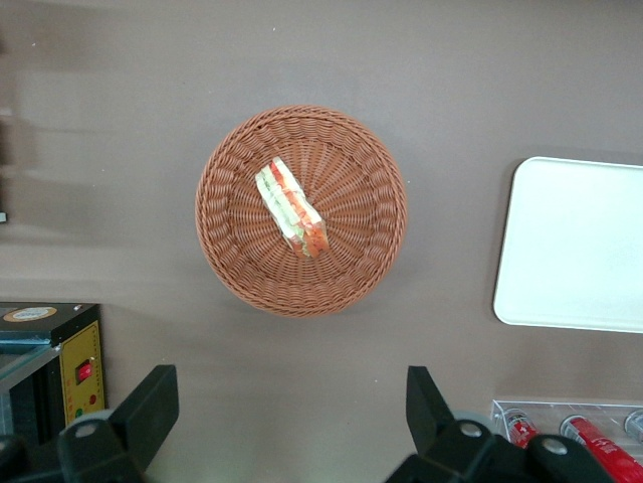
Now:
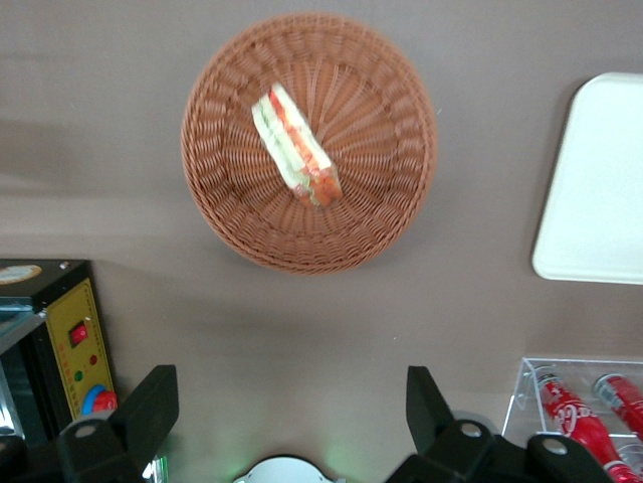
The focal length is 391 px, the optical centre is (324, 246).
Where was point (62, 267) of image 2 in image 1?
[76, 308]
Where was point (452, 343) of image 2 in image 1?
hidden
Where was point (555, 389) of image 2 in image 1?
[522, 428]
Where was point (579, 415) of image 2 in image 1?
hidden
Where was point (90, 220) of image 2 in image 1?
[105, 268]
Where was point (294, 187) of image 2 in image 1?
[291, 237]
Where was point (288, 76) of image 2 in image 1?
[286, 153]
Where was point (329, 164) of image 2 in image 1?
[319, 219]
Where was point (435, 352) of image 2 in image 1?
hidden
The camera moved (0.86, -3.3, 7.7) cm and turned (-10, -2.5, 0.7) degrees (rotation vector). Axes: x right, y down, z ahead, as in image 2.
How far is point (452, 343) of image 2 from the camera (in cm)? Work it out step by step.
Same point in image 1: hidden, so can't triangulate
Depth ≈ 59.6 cm
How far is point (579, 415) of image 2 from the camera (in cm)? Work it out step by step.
Same point in image 1: hidden, so can't triangulate
Depth ≈ 50.8 cm
